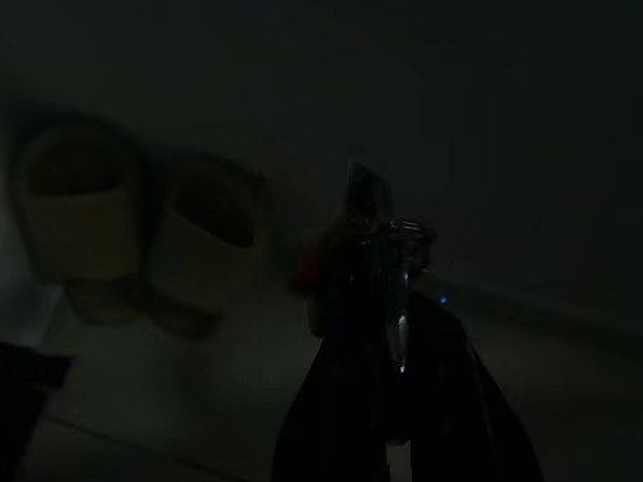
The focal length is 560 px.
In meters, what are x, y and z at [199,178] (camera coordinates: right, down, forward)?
(-0.102, -0.052, 0.474)

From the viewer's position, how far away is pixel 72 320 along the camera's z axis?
61.0cm

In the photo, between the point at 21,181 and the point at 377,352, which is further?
the point at 21,181

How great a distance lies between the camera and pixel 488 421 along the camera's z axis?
2.84 inches

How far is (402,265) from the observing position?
97mm

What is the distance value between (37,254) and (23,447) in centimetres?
22.9

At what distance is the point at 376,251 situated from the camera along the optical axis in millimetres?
100

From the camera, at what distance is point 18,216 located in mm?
495

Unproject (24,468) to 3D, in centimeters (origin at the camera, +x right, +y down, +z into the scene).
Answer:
(-31.4, 24.1, 59.7)

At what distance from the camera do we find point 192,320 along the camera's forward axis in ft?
2.069

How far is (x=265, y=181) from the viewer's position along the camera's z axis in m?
0.486

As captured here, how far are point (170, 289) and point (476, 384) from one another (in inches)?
18.36

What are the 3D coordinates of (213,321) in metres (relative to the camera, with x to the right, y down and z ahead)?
(-0.123, 0.092, 0.643)

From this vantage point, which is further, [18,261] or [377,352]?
[18,261]

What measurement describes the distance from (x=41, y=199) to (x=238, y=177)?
16.3 centimetres

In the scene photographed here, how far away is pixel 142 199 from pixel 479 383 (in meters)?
0.466

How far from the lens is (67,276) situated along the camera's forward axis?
51.9cm

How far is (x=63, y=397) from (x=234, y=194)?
12.99 inches

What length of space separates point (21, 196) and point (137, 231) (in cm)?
9.6

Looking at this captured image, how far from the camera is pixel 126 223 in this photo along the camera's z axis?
49.6cm
